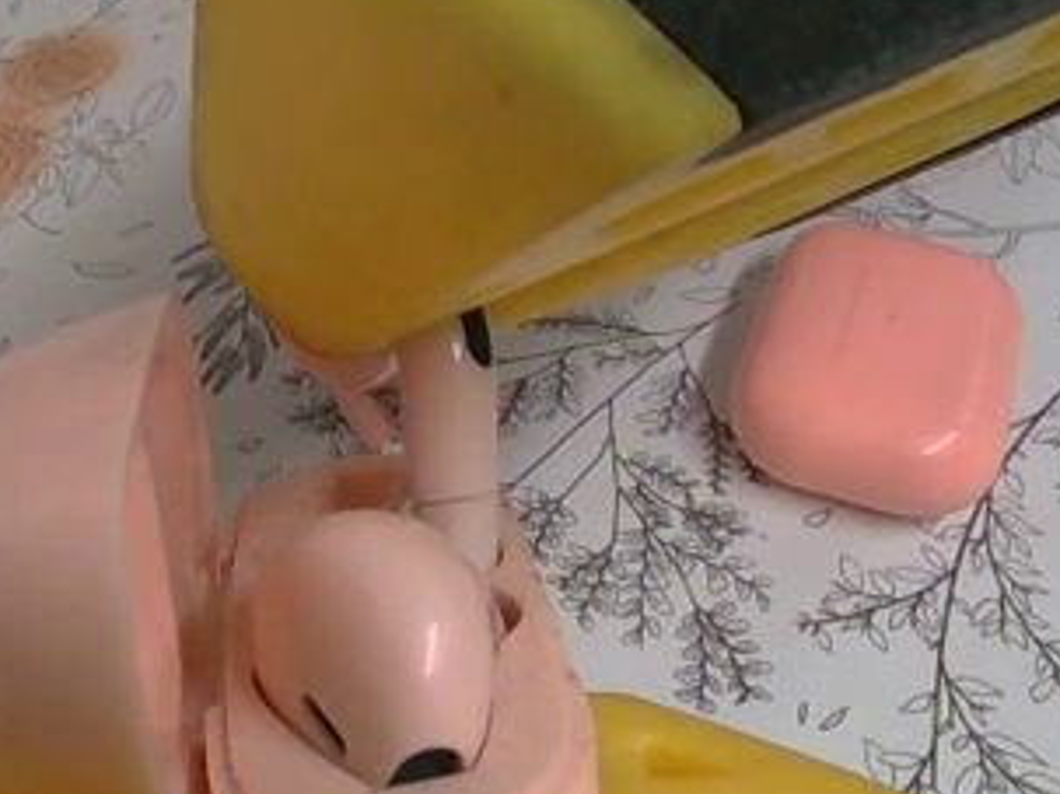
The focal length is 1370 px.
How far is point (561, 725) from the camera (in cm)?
6.8
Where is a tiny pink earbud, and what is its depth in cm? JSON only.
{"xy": [372, 617], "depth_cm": 6.7}
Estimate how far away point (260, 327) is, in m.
0.266
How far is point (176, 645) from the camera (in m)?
0.069
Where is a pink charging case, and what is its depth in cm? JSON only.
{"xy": [872, 400], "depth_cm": 22.2}
